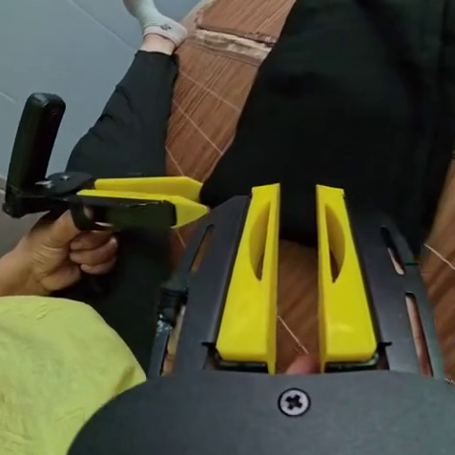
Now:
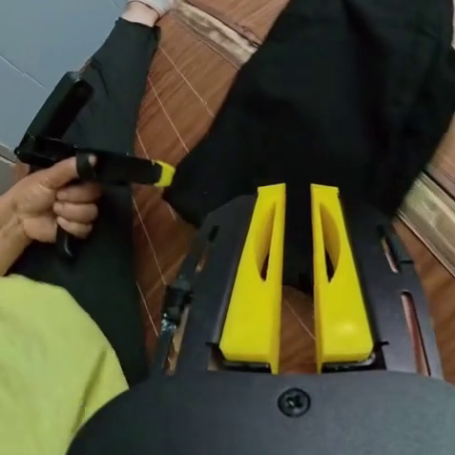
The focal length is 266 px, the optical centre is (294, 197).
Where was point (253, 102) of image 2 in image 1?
[278, 86]
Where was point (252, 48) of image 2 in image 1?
[269, 47]
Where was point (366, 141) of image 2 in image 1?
[402, 91]
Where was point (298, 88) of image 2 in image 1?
[321, 64]
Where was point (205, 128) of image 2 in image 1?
[233, 125]
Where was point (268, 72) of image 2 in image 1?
[288, 57]
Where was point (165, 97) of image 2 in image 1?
[191, 111]
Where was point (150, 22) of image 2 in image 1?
[167, 51]
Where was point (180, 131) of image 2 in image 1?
[210, 135]
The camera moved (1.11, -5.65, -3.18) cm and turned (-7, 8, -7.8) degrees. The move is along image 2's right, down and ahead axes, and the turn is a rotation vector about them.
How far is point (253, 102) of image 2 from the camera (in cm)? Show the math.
Same point in image 1: (278, 86)
Lens distortion: too large to triangulate
Depth ≈ 31.4 cm
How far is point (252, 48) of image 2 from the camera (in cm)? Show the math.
Same point in image 1: (269, 47)
Lens distortion: too large to triangulate
Depth ≈ 38.9 cm
